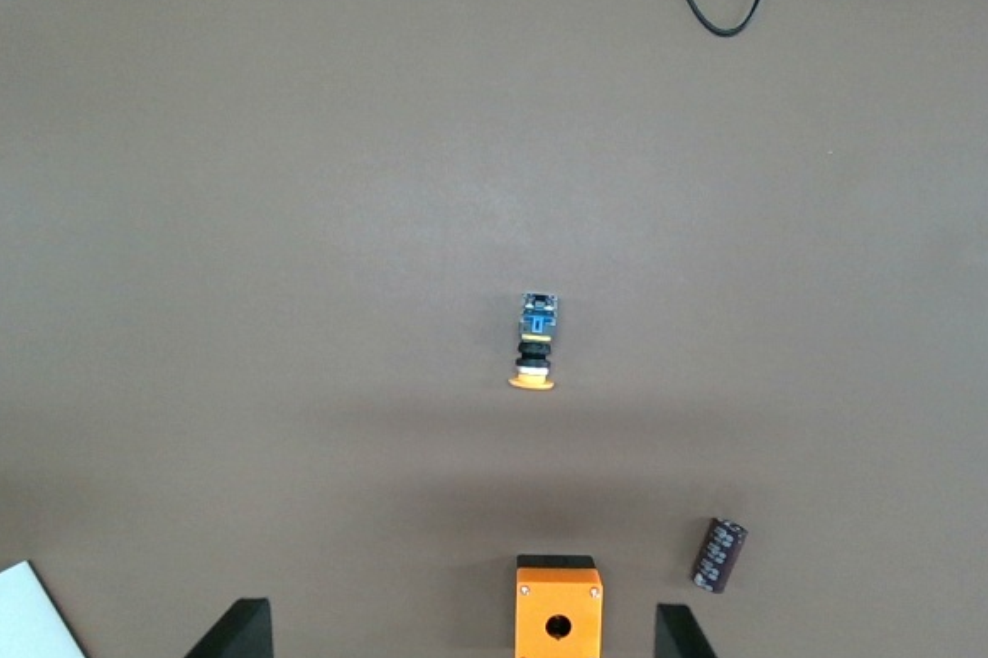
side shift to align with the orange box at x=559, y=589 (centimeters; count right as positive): +5
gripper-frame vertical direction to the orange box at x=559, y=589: down
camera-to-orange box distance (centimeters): 55
